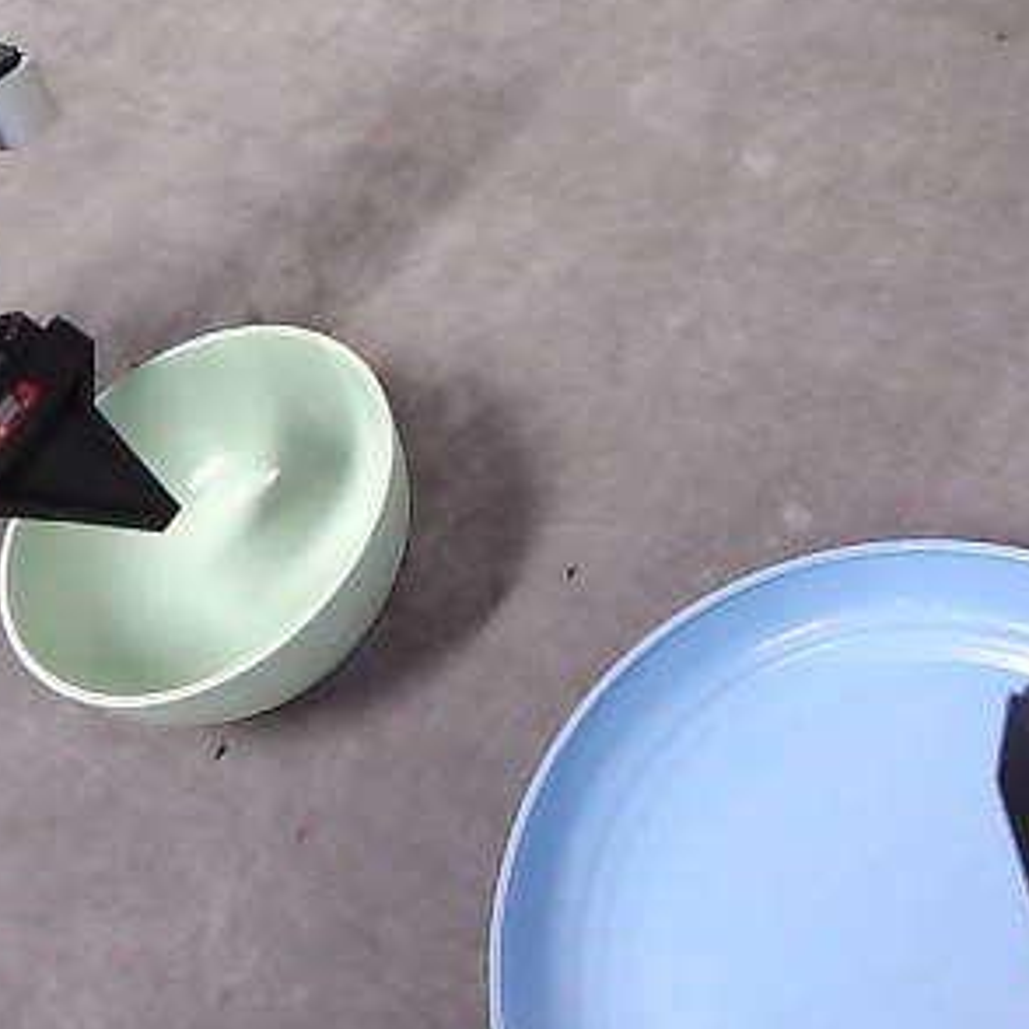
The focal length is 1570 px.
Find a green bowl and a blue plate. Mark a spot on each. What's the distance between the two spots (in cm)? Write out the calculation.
Green bowl: at (201, 621), depth ≈ 52.2 cm
Blue plate: at (778, 988), depth ≈ 37.9 cm
Offset across the image ≈ 17.1 cm
Depth offset = 52.2 - 37.9 = 14.3 cm
Straight-line distance = sqrt(offset across the image^2 + depth offset^2) = sqrt(17.1^2 + 14.3^2) = 22.3 cm
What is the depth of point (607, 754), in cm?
41.3
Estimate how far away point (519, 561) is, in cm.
48.8
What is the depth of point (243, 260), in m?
0.633
